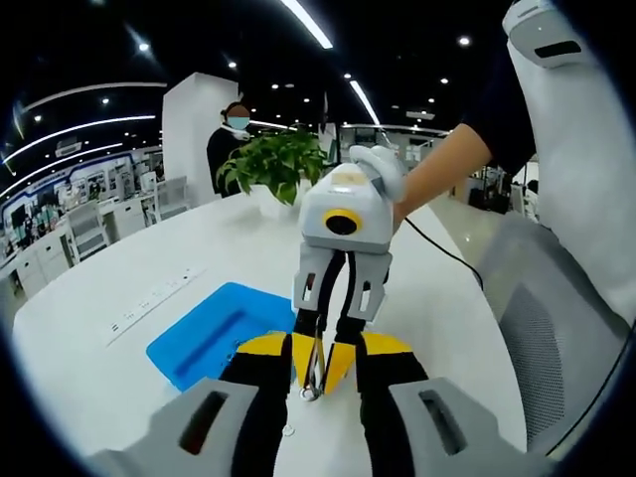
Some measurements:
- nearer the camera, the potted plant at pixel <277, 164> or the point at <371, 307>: point at <371, 307>
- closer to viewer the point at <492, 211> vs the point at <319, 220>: point at <319, 220>
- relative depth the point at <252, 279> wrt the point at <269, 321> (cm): 11.3
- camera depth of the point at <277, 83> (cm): 335.3
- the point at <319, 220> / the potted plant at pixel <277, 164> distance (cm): 54.5
